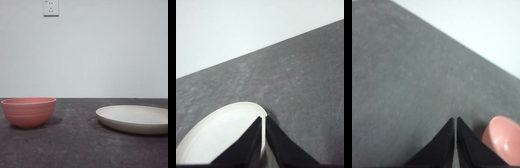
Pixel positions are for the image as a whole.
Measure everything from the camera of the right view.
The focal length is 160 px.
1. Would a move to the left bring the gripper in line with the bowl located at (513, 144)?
no
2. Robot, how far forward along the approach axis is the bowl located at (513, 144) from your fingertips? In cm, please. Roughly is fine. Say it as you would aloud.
sixteen centimetres
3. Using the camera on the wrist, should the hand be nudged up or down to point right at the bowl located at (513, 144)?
down
